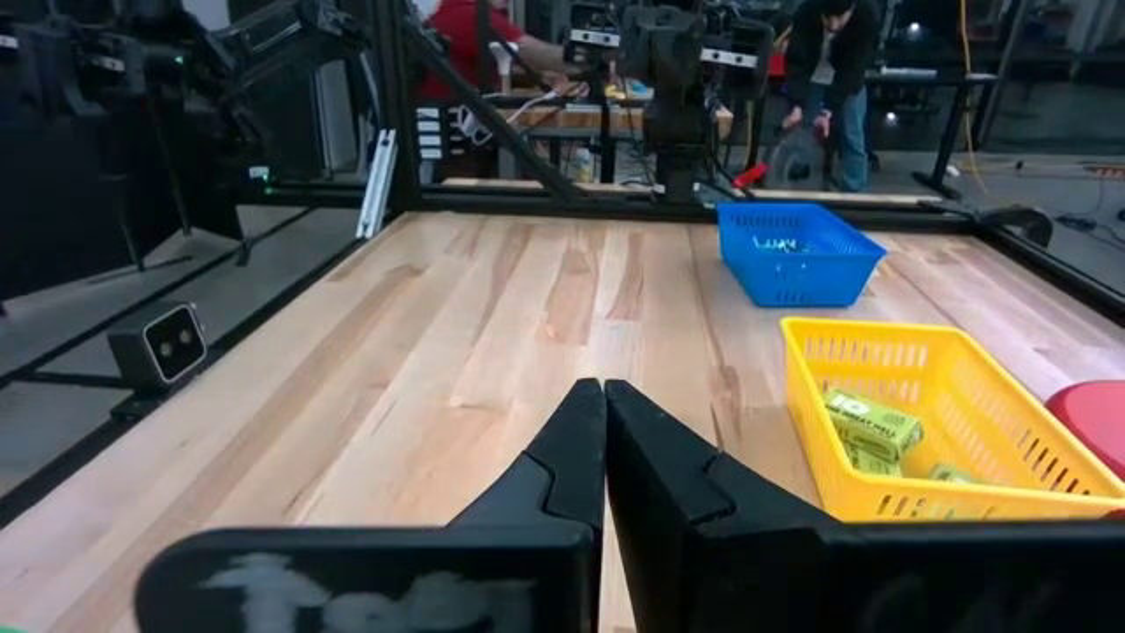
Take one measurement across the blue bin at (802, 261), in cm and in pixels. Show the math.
Actual size ≈ 14.2 cm
Edges: (723, 254), (885, 254)
Apparent size = 885 − 723 = 162 px
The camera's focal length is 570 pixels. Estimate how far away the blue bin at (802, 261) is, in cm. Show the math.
Distance = focal length × actual size / apparent size = 570 × 14.2 / 162 = 50.0 cm
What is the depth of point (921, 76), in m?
3.553
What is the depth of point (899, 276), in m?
0.565
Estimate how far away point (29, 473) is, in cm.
30.8
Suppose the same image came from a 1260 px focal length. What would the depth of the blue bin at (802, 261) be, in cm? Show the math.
Distance = focal length × actual size / apparent size = 1260 × 14.2 / 162 = 110.4 cm
